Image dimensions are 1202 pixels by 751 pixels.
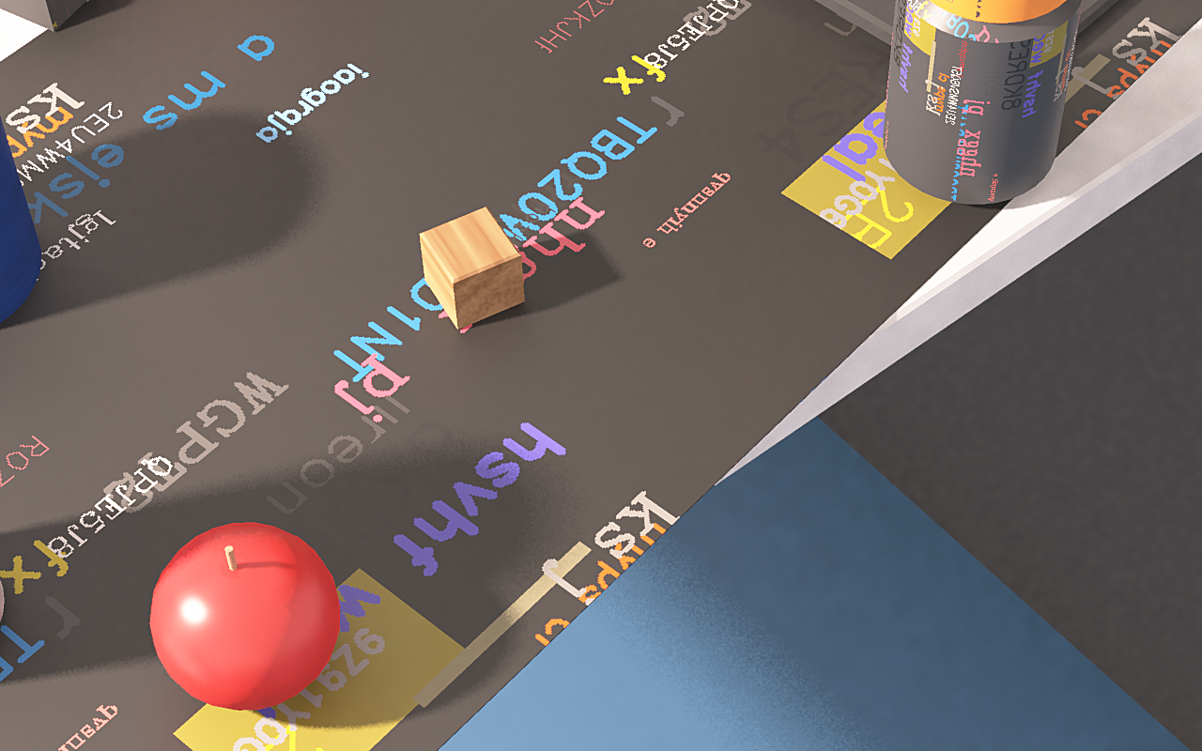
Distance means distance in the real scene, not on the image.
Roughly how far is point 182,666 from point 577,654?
102.4cm

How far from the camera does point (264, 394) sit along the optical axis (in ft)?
2.853

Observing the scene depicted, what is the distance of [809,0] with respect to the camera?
3.262 feet

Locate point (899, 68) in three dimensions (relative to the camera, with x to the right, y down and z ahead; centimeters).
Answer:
(11.0, -11.4, 88.8)

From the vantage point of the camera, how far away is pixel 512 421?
85.9cm

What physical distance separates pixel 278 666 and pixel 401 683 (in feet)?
0.176

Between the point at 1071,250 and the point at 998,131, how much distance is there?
638mm

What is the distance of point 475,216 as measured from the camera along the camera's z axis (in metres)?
0.884

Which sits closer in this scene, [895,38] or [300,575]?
[300,575]

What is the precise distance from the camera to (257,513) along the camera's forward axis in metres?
0.836

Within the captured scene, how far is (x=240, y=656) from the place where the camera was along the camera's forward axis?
74.8 centimetres

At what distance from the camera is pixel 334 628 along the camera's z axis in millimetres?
770

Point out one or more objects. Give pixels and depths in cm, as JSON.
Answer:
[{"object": "cube", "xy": [472, 268], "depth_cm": 86.8}]

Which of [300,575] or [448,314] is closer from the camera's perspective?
[300,575]

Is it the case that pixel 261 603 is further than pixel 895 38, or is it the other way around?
pixel 895 38

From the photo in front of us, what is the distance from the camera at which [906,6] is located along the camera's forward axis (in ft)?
2.830

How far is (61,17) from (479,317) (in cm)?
24.3

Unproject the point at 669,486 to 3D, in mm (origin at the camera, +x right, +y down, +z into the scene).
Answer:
(24, 39, 839)
